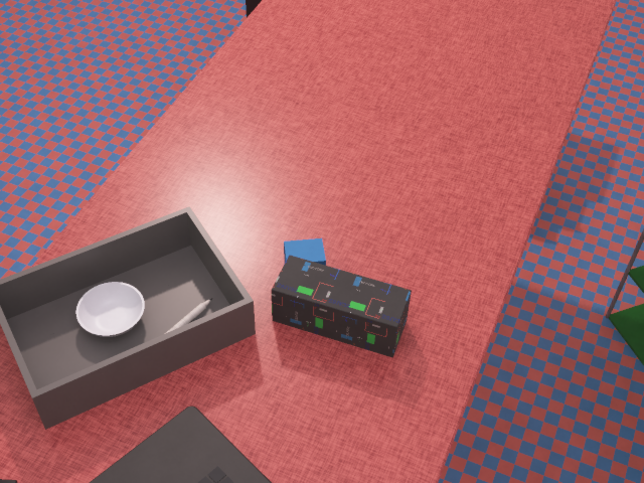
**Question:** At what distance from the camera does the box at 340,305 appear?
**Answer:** The estimated depth of the box at 340,305 from the camera is 45.5 in.

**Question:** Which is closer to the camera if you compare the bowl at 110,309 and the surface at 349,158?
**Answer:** Between the surface at 349,158 and the bowl at 110,309, the nearer to the camera turns out to be the bowl at 110,309.

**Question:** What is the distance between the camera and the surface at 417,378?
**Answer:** The scene depth at the surface at 417,378 is 45.9 in.

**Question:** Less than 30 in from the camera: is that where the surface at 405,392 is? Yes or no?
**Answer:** no

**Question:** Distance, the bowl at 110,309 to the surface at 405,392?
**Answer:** Between the bowl at 110,309 and the surface at 405,392, the distance is 16.8 in.

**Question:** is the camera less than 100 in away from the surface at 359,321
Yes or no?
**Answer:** yes

